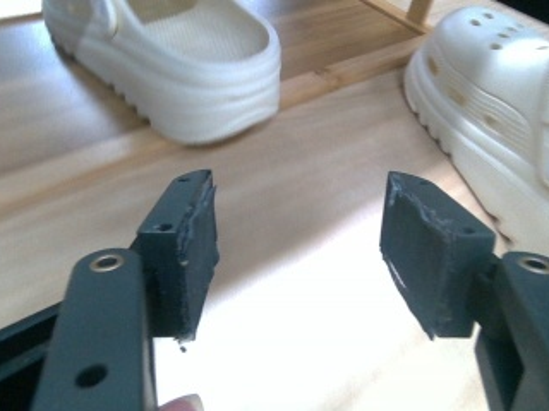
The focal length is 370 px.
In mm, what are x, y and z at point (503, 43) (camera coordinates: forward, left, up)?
(232, -144, 102)

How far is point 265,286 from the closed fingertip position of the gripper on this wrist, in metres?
0.085

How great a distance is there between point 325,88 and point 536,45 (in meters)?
0.137

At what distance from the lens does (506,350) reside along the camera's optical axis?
0.070m

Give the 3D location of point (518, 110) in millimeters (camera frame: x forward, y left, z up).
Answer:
(205, -136, 53)

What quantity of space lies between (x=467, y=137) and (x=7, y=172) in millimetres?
279

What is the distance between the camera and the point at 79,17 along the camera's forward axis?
0.793 feet

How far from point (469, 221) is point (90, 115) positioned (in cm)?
24.2

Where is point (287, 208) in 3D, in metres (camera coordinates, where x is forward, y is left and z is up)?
(0.219, -0.008, -0.002)

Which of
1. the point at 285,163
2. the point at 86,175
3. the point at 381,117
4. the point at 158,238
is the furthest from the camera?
the point at 381,117

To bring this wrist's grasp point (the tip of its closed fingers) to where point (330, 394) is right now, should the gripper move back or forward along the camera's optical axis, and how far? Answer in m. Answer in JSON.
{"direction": "forward", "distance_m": 0.045}

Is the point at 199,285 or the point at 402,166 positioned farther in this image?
the point at 402,166

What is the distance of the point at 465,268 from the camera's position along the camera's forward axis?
0.080 meters

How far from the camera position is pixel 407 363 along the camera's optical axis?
0.551ft

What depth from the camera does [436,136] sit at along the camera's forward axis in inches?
10.57

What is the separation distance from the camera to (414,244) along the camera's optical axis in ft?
0.309

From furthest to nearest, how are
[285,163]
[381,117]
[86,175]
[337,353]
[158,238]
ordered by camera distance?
[381,117] → [285,163] → [86,175] → [337,353] → [158,238]

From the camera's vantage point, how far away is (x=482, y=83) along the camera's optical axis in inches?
9.01

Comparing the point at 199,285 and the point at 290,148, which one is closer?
the point at 199,285

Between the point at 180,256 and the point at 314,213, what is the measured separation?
14.5 centimetres

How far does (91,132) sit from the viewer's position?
0.778 feet

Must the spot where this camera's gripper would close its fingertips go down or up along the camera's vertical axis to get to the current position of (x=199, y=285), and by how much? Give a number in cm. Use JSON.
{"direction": "down", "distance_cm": 1.8}

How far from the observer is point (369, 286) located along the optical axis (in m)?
0.191

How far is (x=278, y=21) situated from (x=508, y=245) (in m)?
0.281

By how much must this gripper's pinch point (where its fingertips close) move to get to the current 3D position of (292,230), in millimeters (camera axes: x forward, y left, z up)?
(97, 0, -12)

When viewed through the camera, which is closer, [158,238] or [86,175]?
[158,238]

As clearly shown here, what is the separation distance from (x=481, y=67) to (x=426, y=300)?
0.202m
